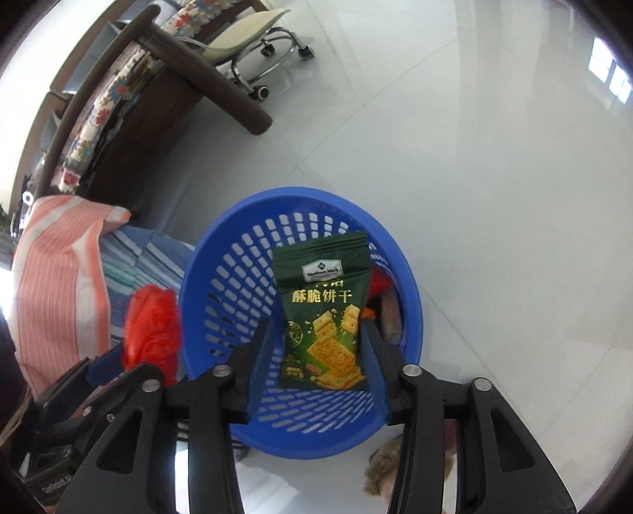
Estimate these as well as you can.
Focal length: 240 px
farther from viewpoint point (254, 148) vs point (357, 310): Point (254, 148)
distance from camera to point (340, 161): 0.483 meters
depth at point (405, 381): 0.070 meters
est. distance point (313, 282) to point (254, 148): 0.583 meters
closer to viewer point (461, 108) vs point (273, 104): Point (461, 108)
